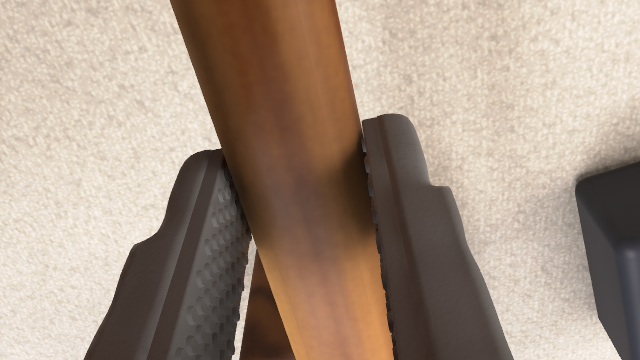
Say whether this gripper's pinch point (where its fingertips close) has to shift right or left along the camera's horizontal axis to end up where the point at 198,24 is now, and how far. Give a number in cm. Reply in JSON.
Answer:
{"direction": "left", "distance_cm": 1.7}

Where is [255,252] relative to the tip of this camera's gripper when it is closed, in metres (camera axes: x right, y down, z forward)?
(-0.044, 0.062, 0.283)

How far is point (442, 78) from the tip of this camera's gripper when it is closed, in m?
0.23

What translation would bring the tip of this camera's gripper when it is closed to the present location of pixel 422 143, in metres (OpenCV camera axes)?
(0.071, -0.015, 0.235)

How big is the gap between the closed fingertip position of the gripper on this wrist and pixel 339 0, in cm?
21.0

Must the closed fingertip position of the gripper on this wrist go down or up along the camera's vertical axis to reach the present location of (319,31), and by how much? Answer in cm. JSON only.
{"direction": "up", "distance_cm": 1.8}

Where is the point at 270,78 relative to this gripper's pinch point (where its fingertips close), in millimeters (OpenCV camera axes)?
(-5, -10, -41)

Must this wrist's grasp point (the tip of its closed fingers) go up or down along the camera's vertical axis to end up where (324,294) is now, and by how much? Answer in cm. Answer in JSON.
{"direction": "down", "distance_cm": 3.4}

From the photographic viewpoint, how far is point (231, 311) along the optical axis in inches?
4.36

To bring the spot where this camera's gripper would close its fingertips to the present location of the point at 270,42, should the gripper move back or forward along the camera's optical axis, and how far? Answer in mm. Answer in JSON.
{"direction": "back", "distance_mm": 45}

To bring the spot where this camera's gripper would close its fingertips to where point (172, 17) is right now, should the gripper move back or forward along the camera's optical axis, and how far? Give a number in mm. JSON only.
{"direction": "forward", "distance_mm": 193}

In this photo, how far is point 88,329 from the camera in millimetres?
471

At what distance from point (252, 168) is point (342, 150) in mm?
18

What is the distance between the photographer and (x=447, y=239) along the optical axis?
0.283 ft

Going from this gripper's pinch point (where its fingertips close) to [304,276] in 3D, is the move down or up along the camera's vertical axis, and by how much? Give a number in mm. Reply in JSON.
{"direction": "down", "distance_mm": 30}

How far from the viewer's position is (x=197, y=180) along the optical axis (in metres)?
0.12

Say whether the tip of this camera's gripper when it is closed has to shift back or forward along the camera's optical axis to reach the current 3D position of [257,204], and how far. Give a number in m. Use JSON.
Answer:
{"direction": "back", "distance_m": 0.025}

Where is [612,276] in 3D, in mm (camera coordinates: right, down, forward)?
(181, 60, 360)

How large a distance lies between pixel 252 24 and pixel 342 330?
2.94 inches

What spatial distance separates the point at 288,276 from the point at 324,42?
5.3cm
